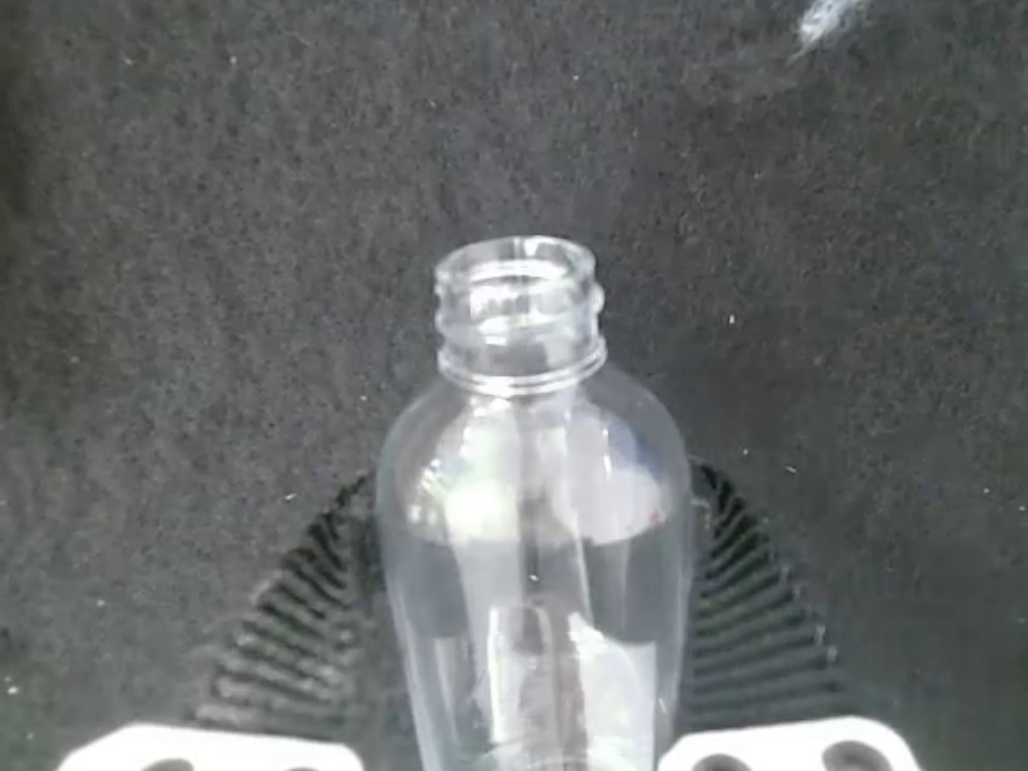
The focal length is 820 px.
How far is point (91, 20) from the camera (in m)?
0.142
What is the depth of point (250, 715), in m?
0.085
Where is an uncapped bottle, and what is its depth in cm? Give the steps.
Pixel: (534, 578)
Edges: (379, 532), (695, 532)
Apparent span = 695 - 379 = 316 px
Physical span ≈ 4.3 cm
Distance from the camera = focal length · physical span / apparent span = 820 · 4.3 / 316 = 11.2 cm
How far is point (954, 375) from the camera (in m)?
0.150
